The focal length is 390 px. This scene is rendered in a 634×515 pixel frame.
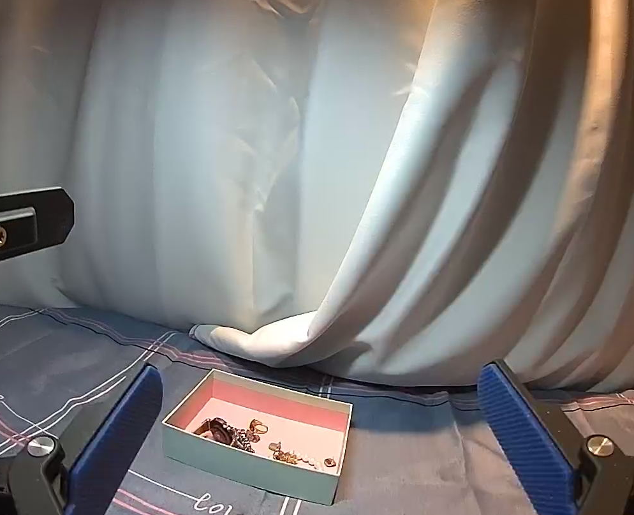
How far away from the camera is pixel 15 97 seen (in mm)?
489

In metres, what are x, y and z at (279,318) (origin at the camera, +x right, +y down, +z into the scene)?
(-0.067, 0.109, 0.700)

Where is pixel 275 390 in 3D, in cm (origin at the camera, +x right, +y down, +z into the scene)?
(-5.7, 18.1, 51.1)

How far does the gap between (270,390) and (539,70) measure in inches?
22.92

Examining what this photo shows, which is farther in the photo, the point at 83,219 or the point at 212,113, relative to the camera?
the point at 83,219

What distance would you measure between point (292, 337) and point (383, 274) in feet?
0.500

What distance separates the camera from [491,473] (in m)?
0.407

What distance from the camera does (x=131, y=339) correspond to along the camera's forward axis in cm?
65.6

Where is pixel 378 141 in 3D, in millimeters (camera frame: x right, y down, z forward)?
(82, -154, 503)

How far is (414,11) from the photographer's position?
45.2cm

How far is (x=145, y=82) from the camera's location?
501 mm

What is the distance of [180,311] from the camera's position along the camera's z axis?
0.707 m

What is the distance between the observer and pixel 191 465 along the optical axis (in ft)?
1.251

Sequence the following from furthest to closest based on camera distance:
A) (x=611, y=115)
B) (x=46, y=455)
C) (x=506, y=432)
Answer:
(x=611, y=115) > (x=506, y=432) > (x=46, y=455)

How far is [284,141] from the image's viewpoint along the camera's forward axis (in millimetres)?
570

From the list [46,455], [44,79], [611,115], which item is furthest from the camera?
[44,79]

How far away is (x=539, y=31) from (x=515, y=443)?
1.807 feet

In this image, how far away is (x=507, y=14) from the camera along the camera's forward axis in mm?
361

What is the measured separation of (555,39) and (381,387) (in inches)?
24.31

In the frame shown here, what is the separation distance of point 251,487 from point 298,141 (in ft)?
1.478

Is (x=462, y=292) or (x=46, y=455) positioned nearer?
(x=46, y=455)

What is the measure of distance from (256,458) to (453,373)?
13.94 inches

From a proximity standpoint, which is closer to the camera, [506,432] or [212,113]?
[506,432]
